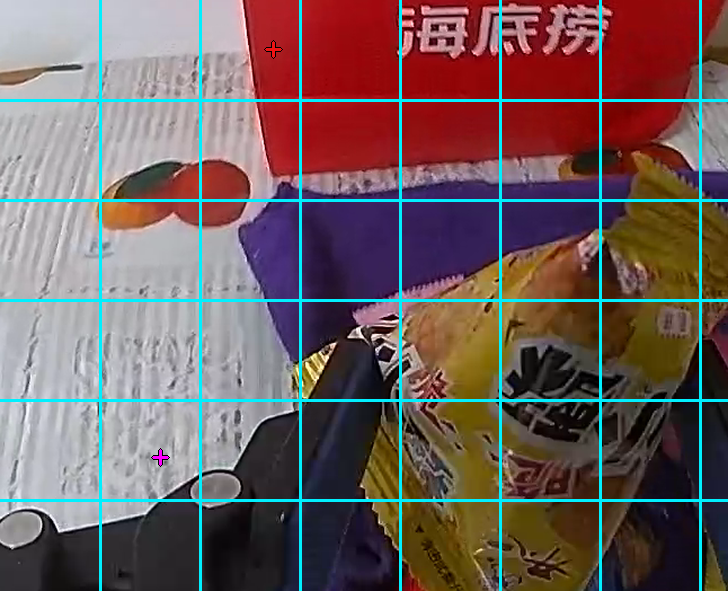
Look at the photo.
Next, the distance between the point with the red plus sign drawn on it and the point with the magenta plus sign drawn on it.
Measured in 3D, the distance from the point with the red plus sign drawn on it to the point with the magenta plus sign drawn on it is 175 millimeters.

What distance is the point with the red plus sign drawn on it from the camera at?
Relative to the camera, the point with the red plus sign drawn on it sits at a depth of 287 millimeters.

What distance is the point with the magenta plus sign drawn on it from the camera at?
Along the camera's viewing axis, the point with the magenta plus sign drawn on it is 264 millimeters out.

